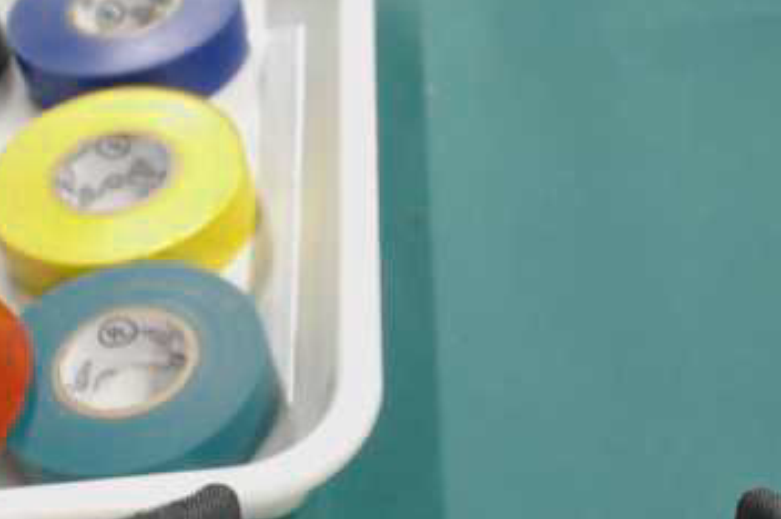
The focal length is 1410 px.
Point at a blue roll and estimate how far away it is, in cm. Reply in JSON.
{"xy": [140, 12], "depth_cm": 45.0}
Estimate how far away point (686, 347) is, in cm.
37.0
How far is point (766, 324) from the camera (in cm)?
37.3
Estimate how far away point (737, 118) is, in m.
0.426
